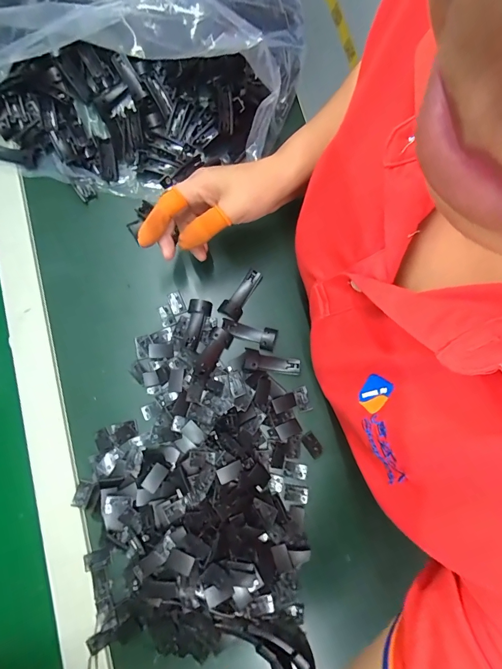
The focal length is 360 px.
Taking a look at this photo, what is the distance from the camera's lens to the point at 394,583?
32.6 centimetres

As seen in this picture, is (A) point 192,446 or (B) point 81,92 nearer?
(A) point 192,446

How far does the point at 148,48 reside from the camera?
14.01 inches

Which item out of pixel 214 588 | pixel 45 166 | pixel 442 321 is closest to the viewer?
pixel 442 321

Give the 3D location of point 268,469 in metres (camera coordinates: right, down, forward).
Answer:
(0.018, 0.141, 0.377)

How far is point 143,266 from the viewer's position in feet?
1.438

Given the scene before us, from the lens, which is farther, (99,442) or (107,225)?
(107,225)

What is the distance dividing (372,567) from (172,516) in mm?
197

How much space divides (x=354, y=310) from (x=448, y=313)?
0.081 meters

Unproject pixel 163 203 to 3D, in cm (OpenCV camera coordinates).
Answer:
(-8.0, -12.0, 33.1)

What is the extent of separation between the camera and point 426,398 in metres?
0.200

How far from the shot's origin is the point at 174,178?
0.417m

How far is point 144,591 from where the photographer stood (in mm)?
341

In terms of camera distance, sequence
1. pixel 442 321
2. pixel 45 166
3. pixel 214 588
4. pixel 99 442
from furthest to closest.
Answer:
pixel 45 166, pixel 99 442, pixel 214 588, pixel 442 321

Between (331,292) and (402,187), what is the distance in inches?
3.69

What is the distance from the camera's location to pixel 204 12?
0.324 m

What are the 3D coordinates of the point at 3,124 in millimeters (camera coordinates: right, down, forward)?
(-286, -243, 417)

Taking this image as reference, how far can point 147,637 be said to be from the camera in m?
0.338

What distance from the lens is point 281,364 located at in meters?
0.390

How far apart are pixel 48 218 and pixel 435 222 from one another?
0.402 m

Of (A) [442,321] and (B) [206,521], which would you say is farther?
(B) [206,521]

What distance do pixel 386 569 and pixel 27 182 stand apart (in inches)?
21.92

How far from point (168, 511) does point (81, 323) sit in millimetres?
226
